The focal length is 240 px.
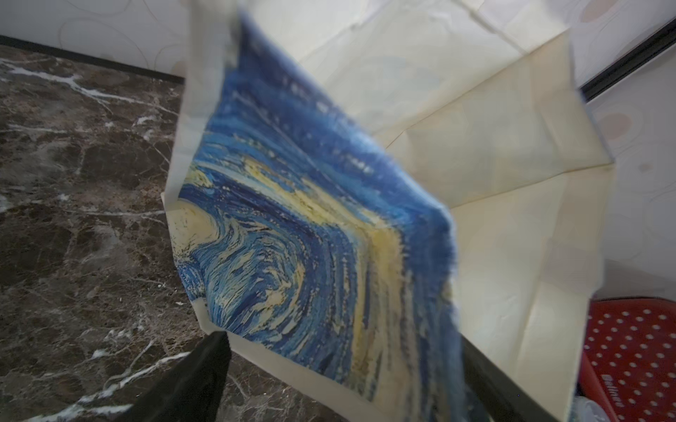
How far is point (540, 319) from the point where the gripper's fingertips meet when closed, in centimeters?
18.1

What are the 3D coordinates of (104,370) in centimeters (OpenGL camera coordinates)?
(-21.1, -13.8, -21.6)

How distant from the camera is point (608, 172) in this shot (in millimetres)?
208

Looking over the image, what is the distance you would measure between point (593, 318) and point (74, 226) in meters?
0.78

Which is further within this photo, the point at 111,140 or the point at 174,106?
the point at 174,106

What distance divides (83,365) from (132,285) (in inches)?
2.73

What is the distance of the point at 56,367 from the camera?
0.21 metres

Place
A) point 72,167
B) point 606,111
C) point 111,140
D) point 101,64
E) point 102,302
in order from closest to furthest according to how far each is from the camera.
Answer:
point 102,302 < point 72,167 < point 111,140 < point 101,64 < point 606,111

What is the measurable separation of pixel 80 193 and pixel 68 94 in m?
0.14

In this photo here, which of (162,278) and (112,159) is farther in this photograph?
(112,159)

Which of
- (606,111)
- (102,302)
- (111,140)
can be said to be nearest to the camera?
(102,302)

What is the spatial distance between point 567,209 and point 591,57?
0.58 m

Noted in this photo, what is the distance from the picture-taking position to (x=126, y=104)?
0.33m

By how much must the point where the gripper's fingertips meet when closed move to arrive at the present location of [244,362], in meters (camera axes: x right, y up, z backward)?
(-0.098, -0.105, -0.163)

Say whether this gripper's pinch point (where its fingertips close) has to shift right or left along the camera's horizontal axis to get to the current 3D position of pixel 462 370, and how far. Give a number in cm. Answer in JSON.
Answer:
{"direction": "right", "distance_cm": 4.3}

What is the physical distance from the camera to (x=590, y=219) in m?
0.20

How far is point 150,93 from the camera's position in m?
0.35

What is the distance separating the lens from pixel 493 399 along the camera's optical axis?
66mm

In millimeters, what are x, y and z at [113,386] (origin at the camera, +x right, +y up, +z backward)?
(-202, -150, -214)

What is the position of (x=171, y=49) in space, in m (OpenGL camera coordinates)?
(-0.258, 0.240, -0.374)

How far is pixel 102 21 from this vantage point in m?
0.33

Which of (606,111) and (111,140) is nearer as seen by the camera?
(111,140)

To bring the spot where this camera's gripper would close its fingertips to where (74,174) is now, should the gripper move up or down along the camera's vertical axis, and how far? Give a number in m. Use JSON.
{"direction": "up", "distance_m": 0.090}

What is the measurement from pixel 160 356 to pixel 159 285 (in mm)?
67

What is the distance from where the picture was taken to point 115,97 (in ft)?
1.07

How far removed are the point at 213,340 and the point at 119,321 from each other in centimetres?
23.3

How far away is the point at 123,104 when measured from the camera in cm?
32.7
